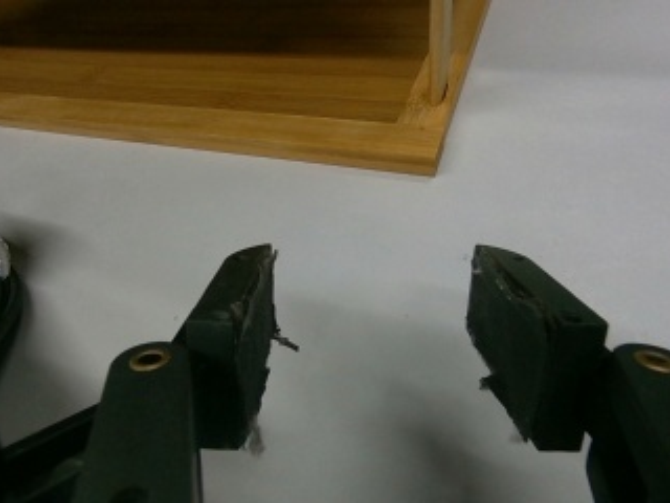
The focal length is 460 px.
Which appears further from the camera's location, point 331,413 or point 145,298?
point 145,298

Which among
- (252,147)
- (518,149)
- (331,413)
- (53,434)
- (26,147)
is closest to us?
(53,434)

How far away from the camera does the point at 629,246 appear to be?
5.74 inches

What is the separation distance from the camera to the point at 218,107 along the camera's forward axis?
22.9 cm

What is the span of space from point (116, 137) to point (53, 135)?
0.150 ft

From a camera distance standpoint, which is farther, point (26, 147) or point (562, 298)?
point (26, 147)

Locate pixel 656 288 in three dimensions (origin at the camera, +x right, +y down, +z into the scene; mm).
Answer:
(96, 11, 135)

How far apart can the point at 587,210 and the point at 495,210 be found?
3.1cm

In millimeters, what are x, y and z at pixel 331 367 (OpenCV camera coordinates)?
(-1, 34, 134)

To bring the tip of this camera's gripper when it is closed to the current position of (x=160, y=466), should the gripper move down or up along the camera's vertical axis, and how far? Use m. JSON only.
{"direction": "down", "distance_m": 0.017}

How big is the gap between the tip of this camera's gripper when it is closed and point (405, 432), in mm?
43

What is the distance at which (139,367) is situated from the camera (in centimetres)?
6.5

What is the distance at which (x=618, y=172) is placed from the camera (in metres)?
0.167

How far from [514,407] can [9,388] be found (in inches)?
6.03

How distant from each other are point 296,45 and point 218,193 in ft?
0.392

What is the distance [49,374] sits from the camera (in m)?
0.148

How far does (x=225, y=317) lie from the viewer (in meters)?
0.071

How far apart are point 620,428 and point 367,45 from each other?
0.759 ft

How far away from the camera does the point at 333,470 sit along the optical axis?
0.116 m

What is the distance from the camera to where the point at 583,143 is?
0.588ft

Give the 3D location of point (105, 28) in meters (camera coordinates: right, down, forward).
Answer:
(-0.165, -0.161, 0.324)

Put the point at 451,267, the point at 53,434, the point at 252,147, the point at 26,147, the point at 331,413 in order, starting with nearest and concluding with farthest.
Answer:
the point at 53,434
the point at 331,413
the point at 451,267
the point at 252,147
the point at 26,147

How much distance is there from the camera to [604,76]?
20.5 centimetres

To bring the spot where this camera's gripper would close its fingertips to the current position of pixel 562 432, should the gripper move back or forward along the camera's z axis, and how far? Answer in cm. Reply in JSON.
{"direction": "back", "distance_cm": 3.8}

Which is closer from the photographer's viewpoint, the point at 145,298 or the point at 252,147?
the point at 145,298

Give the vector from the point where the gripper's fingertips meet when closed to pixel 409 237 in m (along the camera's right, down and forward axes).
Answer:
(0.018, -0.011, 0.050)

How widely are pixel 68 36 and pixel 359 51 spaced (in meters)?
0.226
